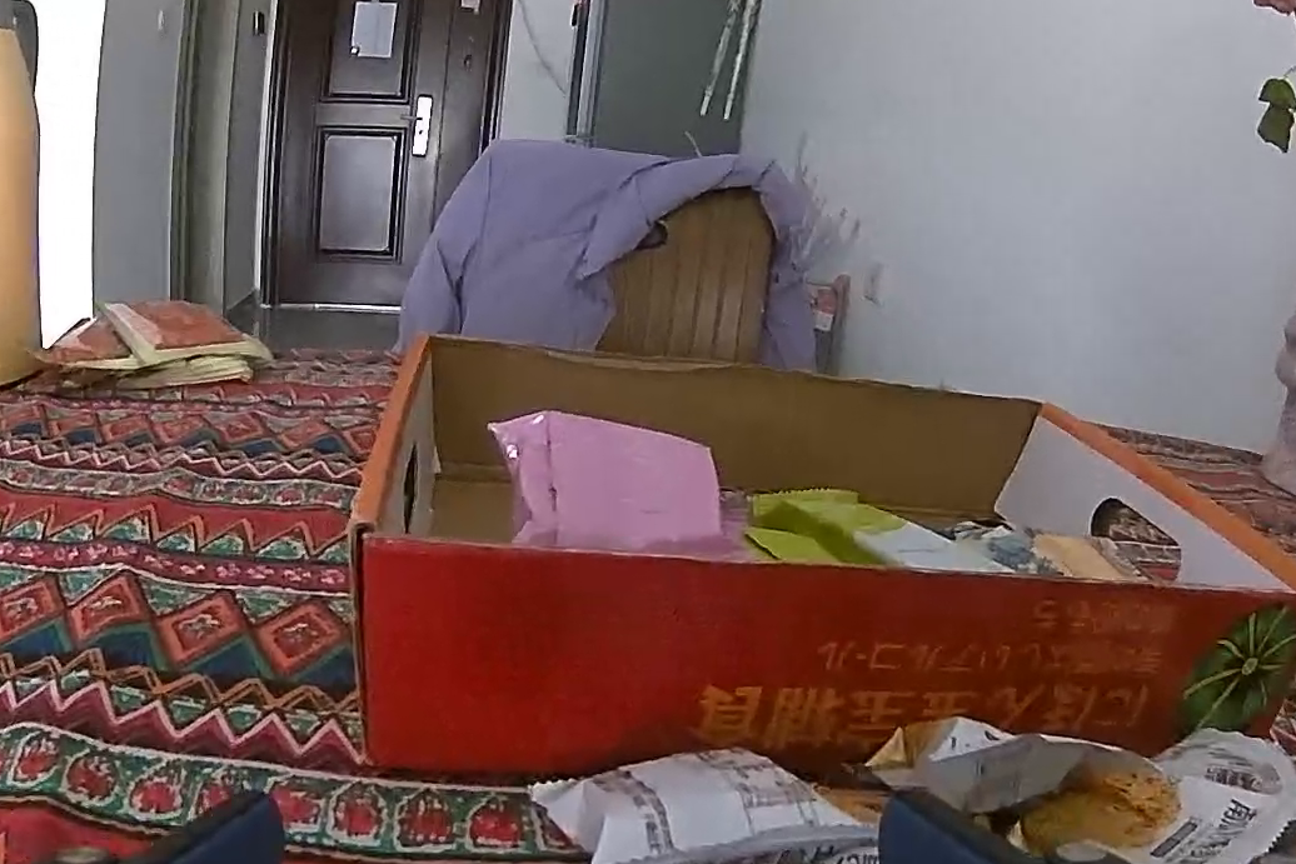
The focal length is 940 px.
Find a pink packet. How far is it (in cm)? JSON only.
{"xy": [594, 484], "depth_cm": 27.0}
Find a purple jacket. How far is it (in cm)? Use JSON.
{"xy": [526, 240], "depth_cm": 118.1}
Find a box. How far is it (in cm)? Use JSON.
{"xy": [498, 659], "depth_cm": 23.0}
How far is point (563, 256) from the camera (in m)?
1.183
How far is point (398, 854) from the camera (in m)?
0.217
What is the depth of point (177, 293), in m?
3.275
